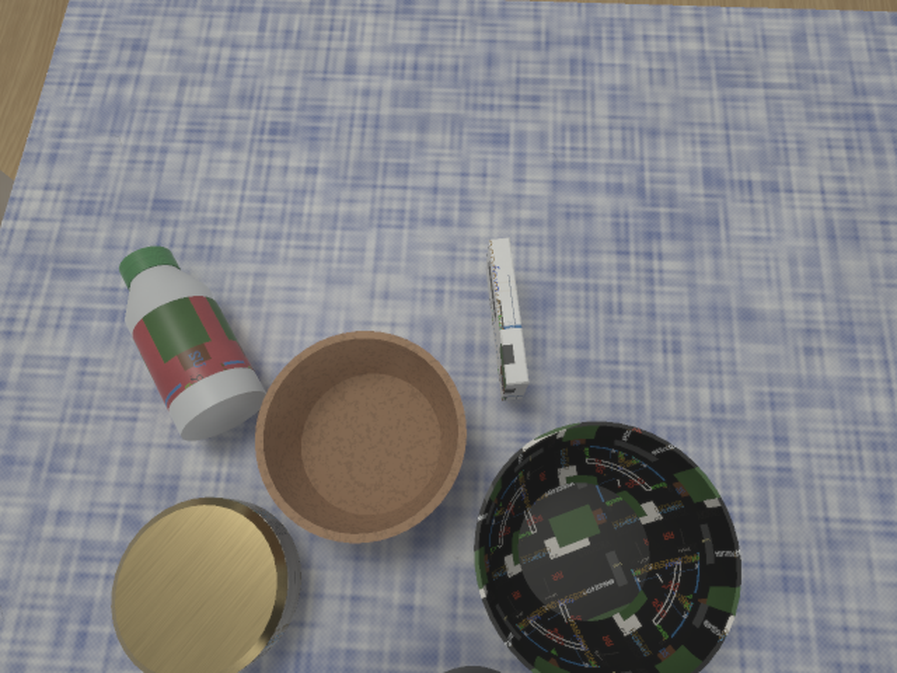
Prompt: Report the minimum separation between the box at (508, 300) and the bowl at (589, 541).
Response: 3 centimeters.

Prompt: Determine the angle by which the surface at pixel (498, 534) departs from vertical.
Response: 29 degrees.

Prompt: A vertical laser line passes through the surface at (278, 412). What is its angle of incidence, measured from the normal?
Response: 80 degrees.

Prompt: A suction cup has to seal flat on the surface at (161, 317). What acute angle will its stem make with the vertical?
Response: 1 degree.

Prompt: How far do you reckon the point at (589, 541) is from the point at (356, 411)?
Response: 14 centimeters.

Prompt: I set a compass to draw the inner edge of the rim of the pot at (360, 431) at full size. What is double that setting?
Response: 10 centimeters.

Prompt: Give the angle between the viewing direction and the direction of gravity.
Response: 17 degrees.

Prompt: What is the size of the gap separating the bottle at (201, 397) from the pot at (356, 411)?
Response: 1 centimeter.

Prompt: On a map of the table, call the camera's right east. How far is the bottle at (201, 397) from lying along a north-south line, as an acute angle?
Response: 29 degrees.

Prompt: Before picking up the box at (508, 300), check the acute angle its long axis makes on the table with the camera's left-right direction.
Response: 85 degrees.

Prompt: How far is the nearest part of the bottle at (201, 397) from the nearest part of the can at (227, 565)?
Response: 3 centimeters.

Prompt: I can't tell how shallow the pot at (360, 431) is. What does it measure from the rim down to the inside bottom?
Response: 4 centimeters.

